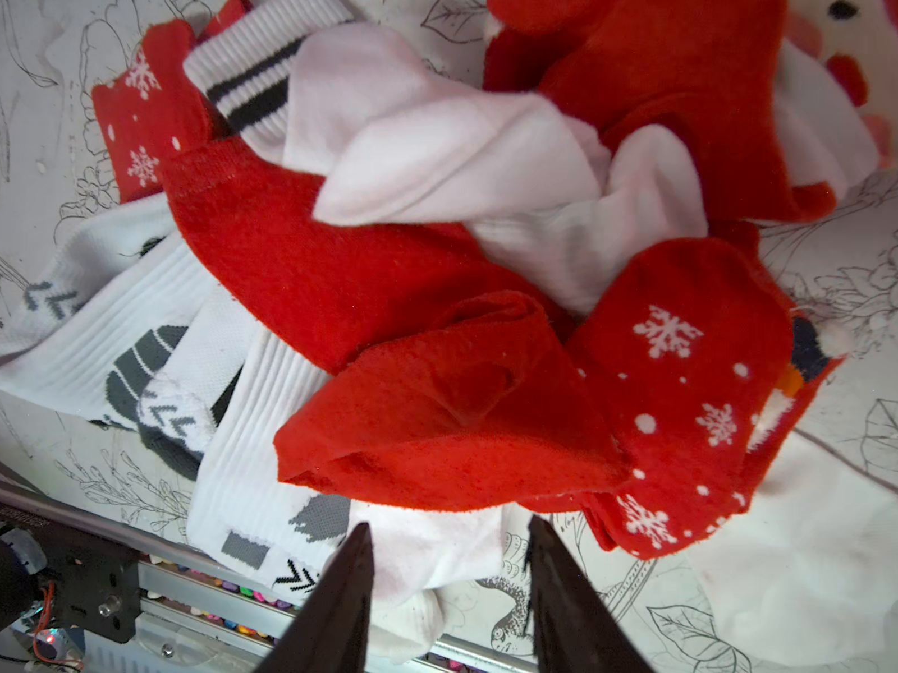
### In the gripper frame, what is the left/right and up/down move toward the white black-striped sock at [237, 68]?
0.087 m to the left, 0.107 m up

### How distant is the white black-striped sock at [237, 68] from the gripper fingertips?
roughly 0.181 m

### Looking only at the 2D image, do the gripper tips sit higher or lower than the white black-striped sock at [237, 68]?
lower

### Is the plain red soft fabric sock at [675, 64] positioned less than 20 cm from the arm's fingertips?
yes

